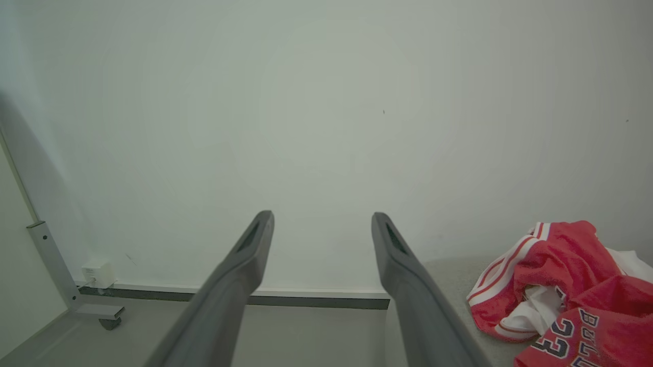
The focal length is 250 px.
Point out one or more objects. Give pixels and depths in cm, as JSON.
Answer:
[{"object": "clothing", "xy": [566, 286], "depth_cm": 23.6}]

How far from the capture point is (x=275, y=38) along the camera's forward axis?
0.56 meters

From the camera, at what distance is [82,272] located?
2.906ft

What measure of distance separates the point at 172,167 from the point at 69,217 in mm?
499

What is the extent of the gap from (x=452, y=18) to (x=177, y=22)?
2.050ft

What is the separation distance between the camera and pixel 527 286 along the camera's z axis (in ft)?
0.93

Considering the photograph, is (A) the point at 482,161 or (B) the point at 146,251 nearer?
(A) the point at 482,161

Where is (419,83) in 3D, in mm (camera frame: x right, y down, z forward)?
(212, -271, 555)

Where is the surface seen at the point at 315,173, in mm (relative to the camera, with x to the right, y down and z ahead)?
(-29, -81, 666)

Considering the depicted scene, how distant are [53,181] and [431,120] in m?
1.20

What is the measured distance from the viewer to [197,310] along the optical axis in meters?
0.06

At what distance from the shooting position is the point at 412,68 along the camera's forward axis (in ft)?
1.79

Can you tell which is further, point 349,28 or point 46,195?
point 46,195

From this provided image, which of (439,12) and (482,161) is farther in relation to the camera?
(482,161)

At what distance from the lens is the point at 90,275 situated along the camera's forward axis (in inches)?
33.91

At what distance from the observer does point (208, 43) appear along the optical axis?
586mm

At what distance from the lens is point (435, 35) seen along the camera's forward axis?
1.695 feet

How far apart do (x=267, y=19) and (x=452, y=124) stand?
48.7 centimetres
